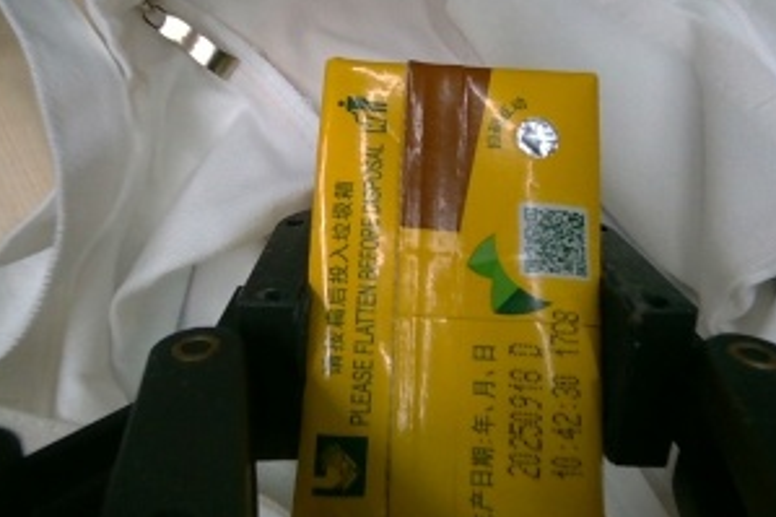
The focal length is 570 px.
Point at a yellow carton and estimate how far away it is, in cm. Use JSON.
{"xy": [450, 437], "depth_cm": 7.3}
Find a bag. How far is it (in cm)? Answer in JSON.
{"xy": [766, 188], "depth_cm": 14.7}
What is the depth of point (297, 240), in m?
0.089
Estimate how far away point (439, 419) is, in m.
0.074
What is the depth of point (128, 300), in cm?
15.7
